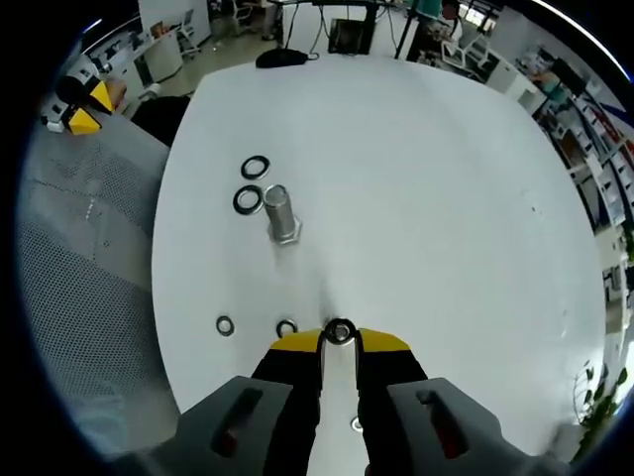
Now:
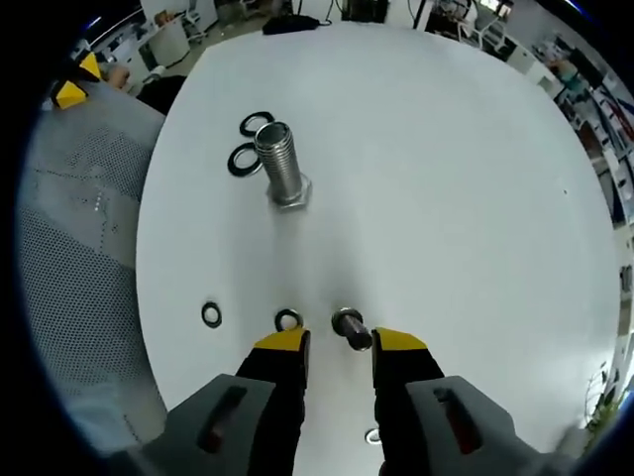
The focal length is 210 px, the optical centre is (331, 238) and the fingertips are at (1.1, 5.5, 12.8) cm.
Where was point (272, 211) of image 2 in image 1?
[271, 245]
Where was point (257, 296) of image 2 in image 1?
[260, 310]
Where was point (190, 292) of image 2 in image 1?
[204, 306]
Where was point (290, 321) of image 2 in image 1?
[288, 329]
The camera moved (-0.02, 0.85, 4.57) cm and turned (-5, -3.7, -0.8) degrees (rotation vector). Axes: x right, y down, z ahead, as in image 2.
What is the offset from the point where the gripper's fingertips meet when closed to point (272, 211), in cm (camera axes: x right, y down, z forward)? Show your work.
Same point in image 1: (271, 245)
Lens distortion: small
Without the rotation = (271, 245) rotated by (5, 3.7, 0.8) degrees = (285, 226)
Disparity in y = 226 - 211 = 15 px
Pixels from centre = 226 - 238 = -12 px
Depth = (focal length · move down - pixels from centre · move ahead) / disparity = (210 · 0.85 - (-12) · 4.57) / 15 = (178.5 - (-54.84)) / 15 = 233.34 / 15 = 15.6 cm
Right of the camera = (x - centre x) · depth / focal length = (272 - 331) · 15.6 / 210 = -4.4 cm
Down from the camera = (y - centre y) · depth / focal length = (211 - 238) · 15.6 / 210 = -2.0 cm
Offset = (right, down, depth) - fingertips = (-4.4, -2.0, 15.6) - (1.1, 5.5, 12.8) = (-5.5, -7.5, 2.8) cm
Would the fingertips close on that exact spot? no
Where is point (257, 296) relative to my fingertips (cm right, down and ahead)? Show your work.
Same point in image 1: (260, 310)
Lens distortion: small
Without the rotation = (260, 310) rotated by (5, 3.7, 0.8) degrees = (276, 288)
Disparity in x = 276 - 257 = 19 px
Pixels from centre = 276 - 331 = -55 px
Depth = (focal length · move right - pixels from centre · move ahead) / disparity = (210 · (-0.02) - (-55) · 4.57) / 19 = (-4.2 - (-251.35)) / 19 = 247.15 / 19 = 13.0 cm
Right of the camera ≈ -4.9 cm
Down from the camera ≈ 3.9 cm
Offset = (right, down, depth) - fingertips = (-4.9, 3.9, 13.0) - (1.1, 5.5, 12.8) = (-6.0, -1.6, 0.2) cm
Would the fingertips close on that exact spot? no
